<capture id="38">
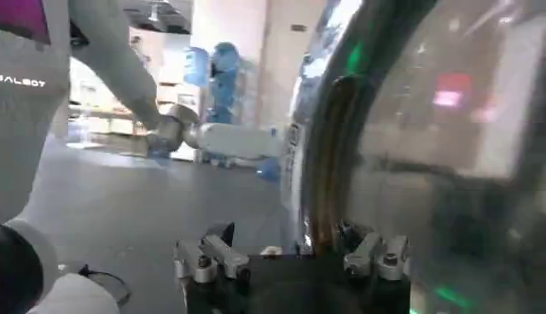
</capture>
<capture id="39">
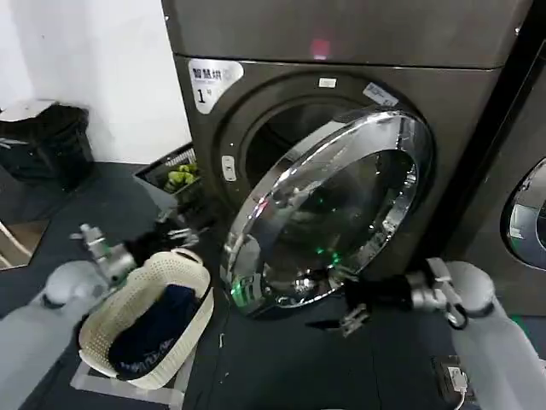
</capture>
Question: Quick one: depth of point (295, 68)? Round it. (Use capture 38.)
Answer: Approximately 324 centimeters.

